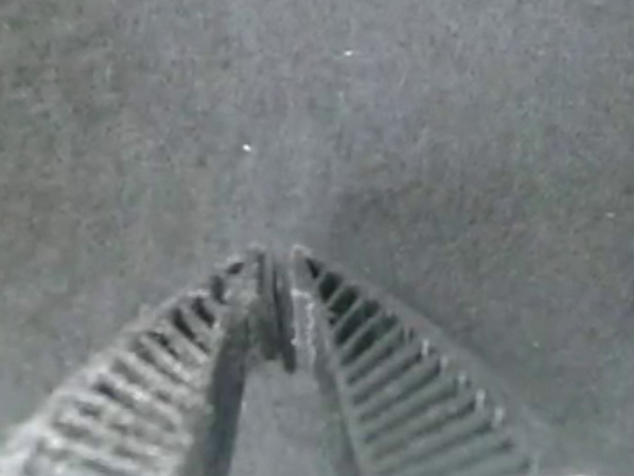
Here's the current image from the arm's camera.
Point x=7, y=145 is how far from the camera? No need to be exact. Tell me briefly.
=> About 146 millimetres.
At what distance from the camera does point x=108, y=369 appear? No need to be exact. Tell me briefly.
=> Looks like 103 millimetres.
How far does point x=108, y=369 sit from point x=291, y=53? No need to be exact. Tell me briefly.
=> About 67 millimetres, straight-line.
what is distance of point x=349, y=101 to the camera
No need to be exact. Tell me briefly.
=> Estimated at 143 millimetres.
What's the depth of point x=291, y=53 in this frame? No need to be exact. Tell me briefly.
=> Somewhere near 142 millimetres.
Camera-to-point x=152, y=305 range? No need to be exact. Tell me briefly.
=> Maybe 148 millimetres.
